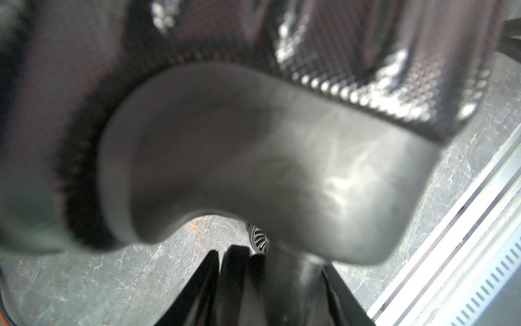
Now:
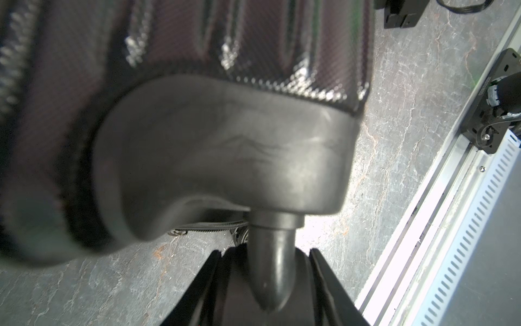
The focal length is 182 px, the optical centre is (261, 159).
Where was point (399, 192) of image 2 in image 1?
[446, 188]
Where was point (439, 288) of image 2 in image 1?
[477, 292]
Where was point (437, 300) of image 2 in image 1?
[472, 304]
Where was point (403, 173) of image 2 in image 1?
[454, 168]
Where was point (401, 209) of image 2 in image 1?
[446, 207]
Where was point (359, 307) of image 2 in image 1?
[385, 299]
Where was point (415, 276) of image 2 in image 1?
[451, 277]
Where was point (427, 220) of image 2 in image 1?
[475, 221]
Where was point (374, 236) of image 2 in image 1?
[410, 232]
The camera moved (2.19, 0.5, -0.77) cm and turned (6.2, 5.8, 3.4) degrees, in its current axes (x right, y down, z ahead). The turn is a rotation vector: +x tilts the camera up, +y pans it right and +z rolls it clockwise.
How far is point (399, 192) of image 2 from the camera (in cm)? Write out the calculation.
Match in image 1: (446, 188)
Lens distortion: small
Without the rotation = (446, 188) rotated by (-6.2, -5.8, -3.4) degrees = (417, 195)
Parallax in x = 417 - 399 = 18 px
Pixels from centre = 417 - 261 = 156 px
Depth = (focal length * move right - pixels from centre * move ahead) / parallax = (182 * 2.19 - 156 * (-0.77)) / 18 = (398.58 - (-120.12)) / 18 = 518.7 / 18 = 28.8 cm
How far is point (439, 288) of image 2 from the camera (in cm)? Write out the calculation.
Match in image 1: (477, 292)
Lens distortion: small, but non-square pixels can throw off triangulation
Depth ~ 28.6 cm
